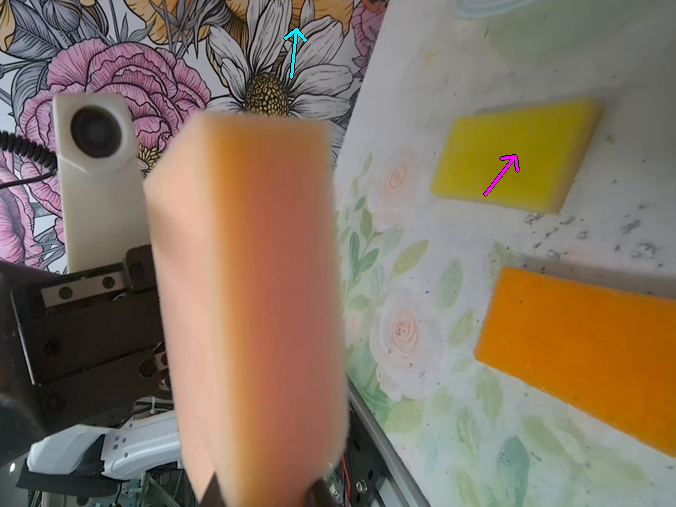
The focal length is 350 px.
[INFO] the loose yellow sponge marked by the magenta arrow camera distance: 12.0 inches
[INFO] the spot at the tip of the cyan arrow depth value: 22.3 inches
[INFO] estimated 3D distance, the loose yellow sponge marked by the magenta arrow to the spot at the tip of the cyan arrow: 16.5 inches
